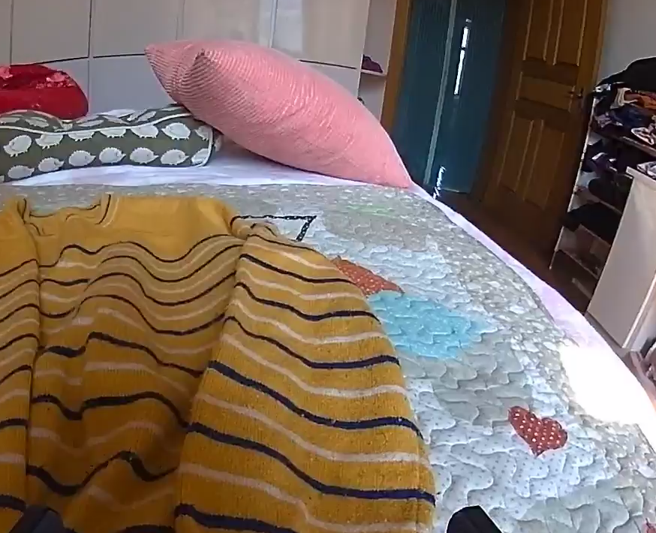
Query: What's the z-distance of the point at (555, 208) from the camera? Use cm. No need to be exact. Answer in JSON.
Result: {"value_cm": 240}
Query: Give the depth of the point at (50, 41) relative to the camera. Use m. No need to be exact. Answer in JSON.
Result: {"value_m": 1.78}
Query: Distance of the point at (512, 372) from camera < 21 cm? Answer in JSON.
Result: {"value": false}
